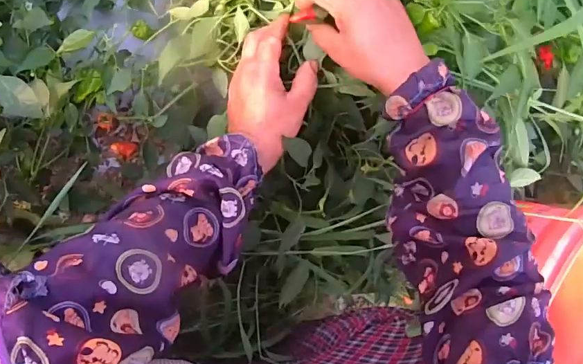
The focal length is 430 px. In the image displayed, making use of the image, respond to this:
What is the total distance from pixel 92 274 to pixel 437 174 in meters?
0.289

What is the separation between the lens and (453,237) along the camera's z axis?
1.153 ft

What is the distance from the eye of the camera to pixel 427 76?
0.345 m

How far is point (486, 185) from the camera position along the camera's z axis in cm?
34.5

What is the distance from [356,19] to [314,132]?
0.765 feet

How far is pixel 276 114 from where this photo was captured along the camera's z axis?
394 mm

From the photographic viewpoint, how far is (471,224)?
34.8 cm

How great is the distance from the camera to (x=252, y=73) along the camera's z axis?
0.389 metres

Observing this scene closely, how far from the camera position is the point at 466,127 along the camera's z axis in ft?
1.145

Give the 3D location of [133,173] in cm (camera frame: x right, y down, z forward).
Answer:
(-22.9, -1.1, 59.1)

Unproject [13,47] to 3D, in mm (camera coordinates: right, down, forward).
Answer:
(-295, -143, 370)

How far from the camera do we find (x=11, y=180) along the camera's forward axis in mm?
431

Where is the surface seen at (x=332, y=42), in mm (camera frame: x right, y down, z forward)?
(42, -125, 376)

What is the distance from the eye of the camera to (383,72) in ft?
1.161
